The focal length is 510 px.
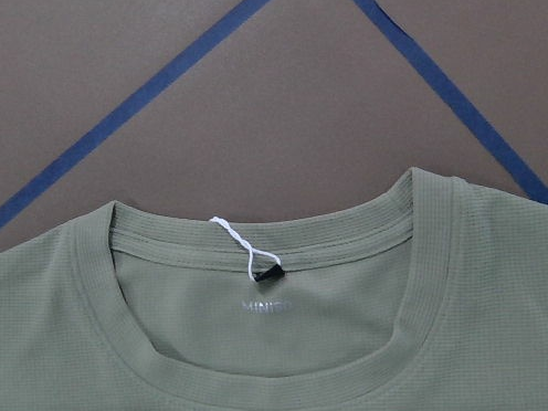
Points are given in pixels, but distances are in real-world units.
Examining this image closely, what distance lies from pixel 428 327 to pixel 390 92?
0.407ft

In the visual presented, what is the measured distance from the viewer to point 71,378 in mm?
270

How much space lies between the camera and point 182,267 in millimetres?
270

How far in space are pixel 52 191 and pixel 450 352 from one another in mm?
228

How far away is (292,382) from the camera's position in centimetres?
26.2

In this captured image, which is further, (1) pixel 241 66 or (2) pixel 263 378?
(1) pixel 241 66

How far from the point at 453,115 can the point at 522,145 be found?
0.122 ft

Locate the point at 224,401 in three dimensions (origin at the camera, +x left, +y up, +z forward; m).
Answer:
(0.026, -0.103, 0.263)

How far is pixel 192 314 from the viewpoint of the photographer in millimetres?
268

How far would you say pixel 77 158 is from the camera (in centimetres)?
28.2

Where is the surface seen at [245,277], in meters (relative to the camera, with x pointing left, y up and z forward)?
(0.015, -0.038, 0.267)

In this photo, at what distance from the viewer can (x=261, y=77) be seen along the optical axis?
0.926 ft

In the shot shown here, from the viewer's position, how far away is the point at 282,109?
0.917 ft

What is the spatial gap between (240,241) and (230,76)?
0.09 m

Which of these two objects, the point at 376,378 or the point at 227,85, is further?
the point at 227,85

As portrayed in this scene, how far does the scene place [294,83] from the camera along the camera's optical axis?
0.921 ft

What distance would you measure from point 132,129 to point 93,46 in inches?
2.14

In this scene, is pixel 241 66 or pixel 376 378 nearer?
pixel 376 378

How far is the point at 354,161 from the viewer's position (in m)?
0.27

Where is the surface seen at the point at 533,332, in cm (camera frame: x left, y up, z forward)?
(-12.8, -6.3, 25.6)

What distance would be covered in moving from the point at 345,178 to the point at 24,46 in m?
0.20
